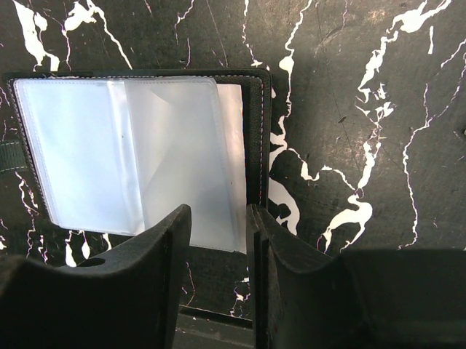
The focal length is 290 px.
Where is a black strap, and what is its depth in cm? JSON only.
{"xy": [12, 155], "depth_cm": 18.7}
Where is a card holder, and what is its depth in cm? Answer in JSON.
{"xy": [124, 148], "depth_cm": 16.2}
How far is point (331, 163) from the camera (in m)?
0.155
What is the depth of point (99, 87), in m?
0.152
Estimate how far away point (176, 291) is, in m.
0.105
